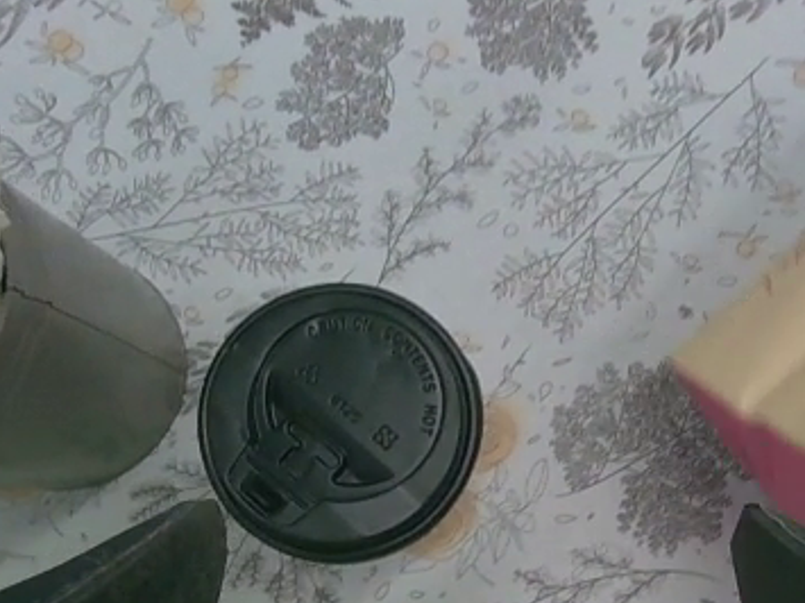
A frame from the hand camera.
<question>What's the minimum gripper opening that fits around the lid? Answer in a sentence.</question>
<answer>It measures about 8.7 centimetres.</answer>
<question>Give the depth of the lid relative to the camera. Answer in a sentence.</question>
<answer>I'd estimate 27.6 centimetres.</answer>
